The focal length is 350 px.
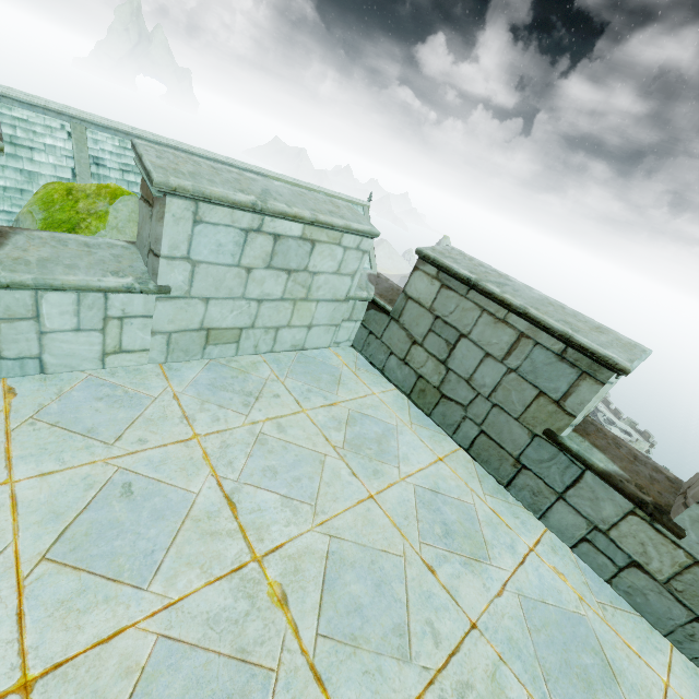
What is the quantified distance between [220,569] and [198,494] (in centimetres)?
53

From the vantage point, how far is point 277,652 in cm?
182

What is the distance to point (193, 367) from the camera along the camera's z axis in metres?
3.46

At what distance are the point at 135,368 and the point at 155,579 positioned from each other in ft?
6.18

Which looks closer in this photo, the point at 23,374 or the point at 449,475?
the point at 23,374

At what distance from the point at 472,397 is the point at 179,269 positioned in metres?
3.12

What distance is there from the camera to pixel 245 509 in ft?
7.93

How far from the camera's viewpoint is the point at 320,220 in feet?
11.4

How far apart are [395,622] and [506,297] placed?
283 centimetres

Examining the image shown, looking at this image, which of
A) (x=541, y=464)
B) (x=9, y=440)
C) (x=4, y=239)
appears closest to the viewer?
(x=9, y=440)

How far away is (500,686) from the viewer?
206 centimetres

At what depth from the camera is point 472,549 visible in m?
2.82

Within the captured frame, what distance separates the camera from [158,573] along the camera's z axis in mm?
1925

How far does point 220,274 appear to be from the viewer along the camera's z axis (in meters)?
3.18

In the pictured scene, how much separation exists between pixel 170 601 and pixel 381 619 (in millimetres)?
1219

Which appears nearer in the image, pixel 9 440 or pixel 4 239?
pixel 9 440

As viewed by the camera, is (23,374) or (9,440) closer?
(9,440)

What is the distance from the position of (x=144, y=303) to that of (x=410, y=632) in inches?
121

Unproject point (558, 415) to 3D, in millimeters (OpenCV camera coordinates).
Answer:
(1915, 605, 3199)

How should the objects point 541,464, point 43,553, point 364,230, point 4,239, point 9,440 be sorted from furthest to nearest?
point 364,230 → point 541,464 → point 4,239 → point 9,440 → point 43,553

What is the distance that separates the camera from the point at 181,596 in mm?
1875

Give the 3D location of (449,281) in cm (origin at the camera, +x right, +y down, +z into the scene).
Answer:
(111, -76, 388)

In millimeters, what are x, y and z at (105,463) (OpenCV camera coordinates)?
(-1630, 762, 2334)
